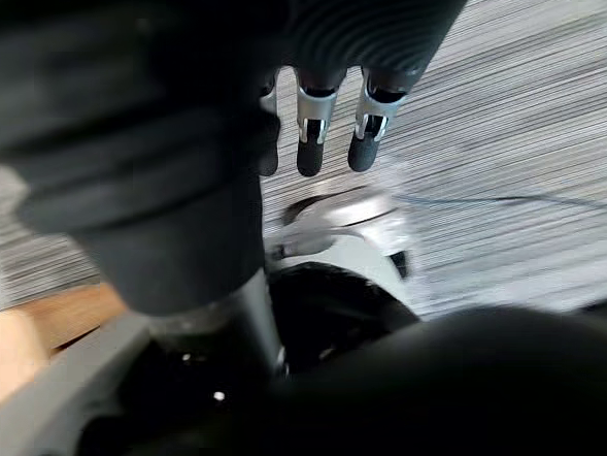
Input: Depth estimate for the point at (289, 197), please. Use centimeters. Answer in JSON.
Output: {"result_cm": 65.7}
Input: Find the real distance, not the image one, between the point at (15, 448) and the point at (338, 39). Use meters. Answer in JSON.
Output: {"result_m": 0.107}
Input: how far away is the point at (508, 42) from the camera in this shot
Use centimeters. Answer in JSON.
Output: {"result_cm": 59.5}
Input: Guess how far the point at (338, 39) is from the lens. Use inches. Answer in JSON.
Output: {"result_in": 2.7}
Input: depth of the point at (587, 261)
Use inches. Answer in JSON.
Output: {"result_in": 24.6}
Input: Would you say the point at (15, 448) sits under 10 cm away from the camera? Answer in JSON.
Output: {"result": true}
